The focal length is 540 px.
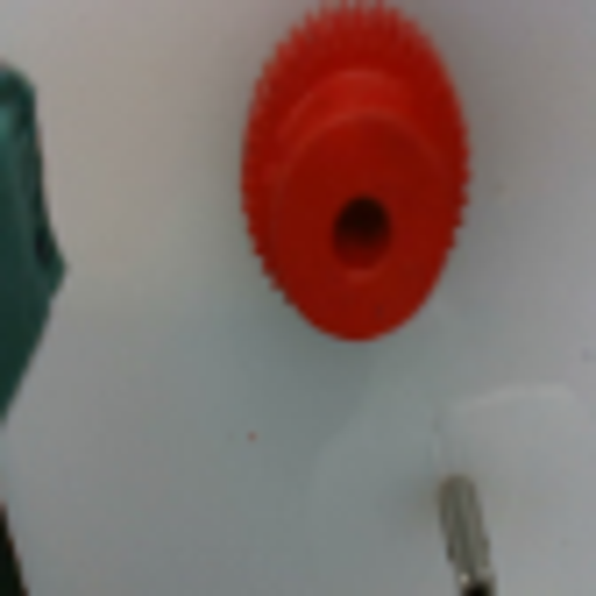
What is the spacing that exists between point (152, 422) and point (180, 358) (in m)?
0.04

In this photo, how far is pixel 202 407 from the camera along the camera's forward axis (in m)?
0.28

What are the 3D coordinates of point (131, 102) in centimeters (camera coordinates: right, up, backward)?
(-7.6, 8.8, -22.6)

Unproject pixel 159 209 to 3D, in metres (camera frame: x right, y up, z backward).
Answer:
(-0.065, 0.041, -0.240)

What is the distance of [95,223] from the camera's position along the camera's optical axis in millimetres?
245

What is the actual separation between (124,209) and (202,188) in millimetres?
39

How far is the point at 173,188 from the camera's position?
236mm

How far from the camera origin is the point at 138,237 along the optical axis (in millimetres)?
246

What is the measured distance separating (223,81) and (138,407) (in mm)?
174

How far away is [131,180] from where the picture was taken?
0.774 feet

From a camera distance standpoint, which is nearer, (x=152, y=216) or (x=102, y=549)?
(x=152, y=216)

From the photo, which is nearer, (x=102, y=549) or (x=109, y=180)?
(x=109, y=180)

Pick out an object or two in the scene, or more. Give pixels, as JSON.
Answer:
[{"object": "red gear", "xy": [358, 209]}]

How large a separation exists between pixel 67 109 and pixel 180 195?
0.07 m

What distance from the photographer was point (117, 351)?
0.884 ft

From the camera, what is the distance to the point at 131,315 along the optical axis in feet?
0.86

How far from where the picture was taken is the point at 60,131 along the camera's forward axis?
0.23 meters
